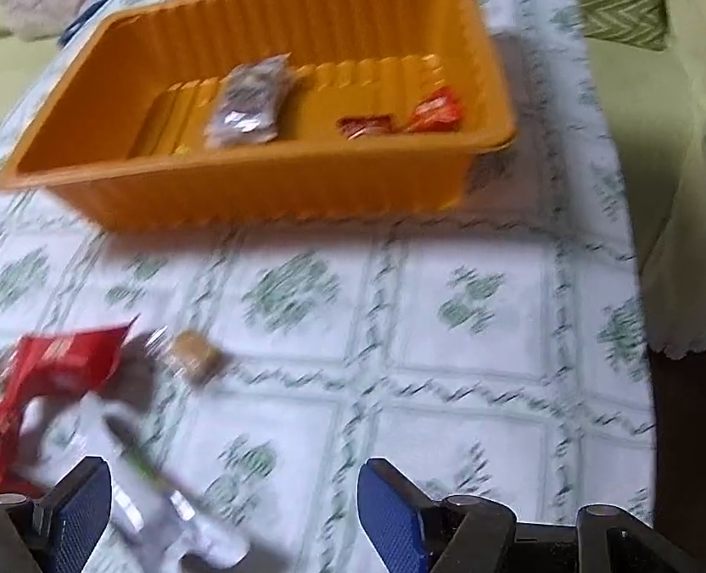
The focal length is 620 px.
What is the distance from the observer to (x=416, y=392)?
26.6 centimetres

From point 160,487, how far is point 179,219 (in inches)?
6.62

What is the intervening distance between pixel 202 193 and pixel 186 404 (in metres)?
0.114

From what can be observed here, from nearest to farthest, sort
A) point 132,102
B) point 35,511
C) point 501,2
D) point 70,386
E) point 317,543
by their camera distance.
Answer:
point 35,511
point 317,543
point 70,386
point 132,102
point 501,2

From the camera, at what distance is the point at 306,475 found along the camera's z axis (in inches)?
9.71

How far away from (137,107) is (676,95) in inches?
33.47

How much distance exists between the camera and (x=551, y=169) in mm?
351

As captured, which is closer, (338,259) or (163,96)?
(338,259)

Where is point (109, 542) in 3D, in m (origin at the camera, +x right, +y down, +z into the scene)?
(-0.098, 0.107, 0.234)

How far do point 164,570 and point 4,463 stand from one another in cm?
8.8

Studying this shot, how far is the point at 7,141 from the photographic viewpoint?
1.511ft

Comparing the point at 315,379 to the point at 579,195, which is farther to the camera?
the point at 579,195

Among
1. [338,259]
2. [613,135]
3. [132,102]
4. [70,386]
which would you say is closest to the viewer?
[70,386]

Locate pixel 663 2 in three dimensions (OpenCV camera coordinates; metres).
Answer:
(0.591, -0.514, 0.982)

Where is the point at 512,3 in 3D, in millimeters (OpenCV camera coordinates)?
(141, -234, 483)

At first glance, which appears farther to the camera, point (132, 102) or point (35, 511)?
point (132, 102)

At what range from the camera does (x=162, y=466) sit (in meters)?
0.257

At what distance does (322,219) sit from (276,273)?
4.3cm

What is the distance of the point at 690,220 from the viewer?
85.5 cm

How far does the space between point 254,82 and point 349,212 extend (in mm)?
130

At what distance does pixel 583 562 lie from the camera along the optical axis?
0.074 m

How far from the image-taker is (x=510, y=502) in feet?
0.754

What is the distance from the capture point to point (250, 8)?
423mm
